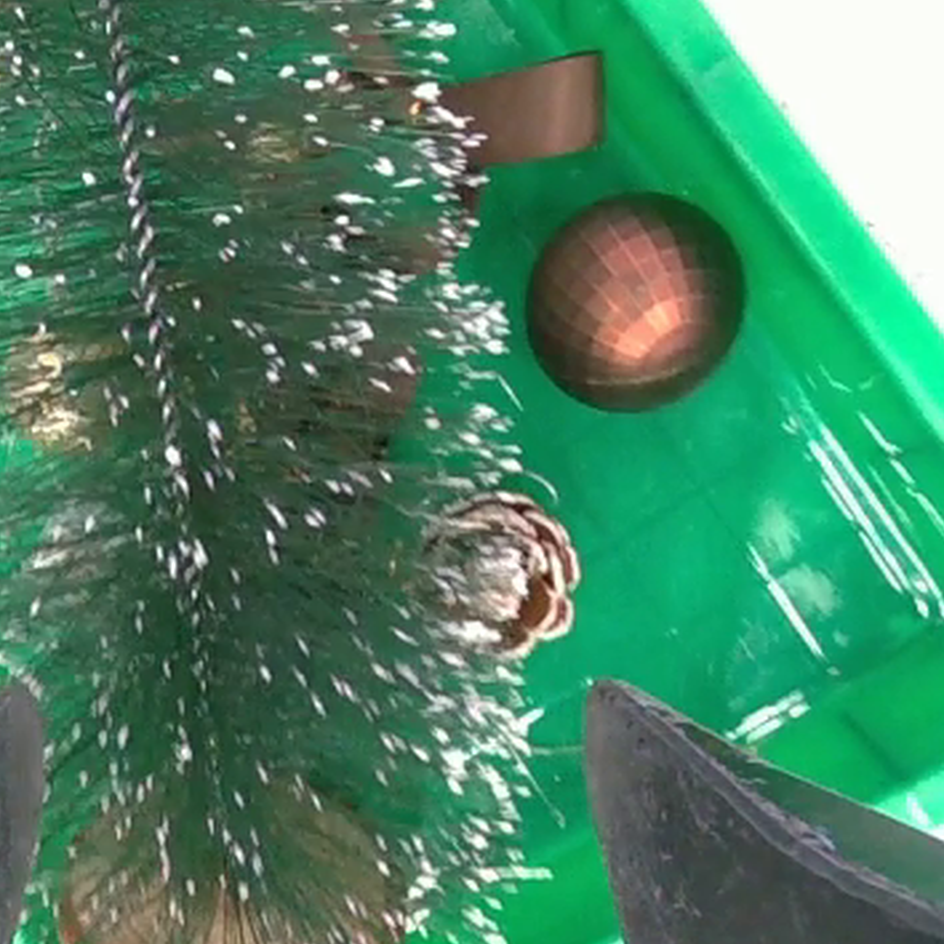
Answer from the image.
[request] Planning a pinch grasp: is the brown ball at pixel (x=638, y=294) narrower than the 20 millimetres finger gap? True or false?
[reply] False.
